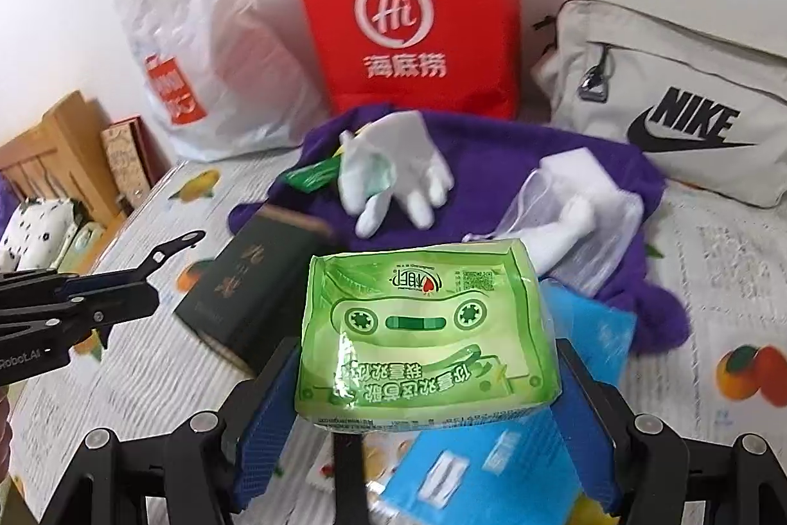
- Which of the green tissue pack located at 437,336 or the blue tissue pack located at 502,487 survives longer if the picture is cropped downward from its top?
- the blue tissue pack
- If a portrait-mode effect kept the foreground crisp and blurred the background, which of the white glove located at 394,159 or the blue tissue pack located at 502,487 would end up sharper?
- the blue tissue pack
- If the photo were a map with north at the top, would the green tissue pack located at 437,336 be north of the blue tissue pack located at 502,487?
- yes
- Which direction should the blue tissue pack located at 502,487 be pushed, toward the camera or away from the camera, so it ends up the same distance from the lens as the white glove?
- away from the camera
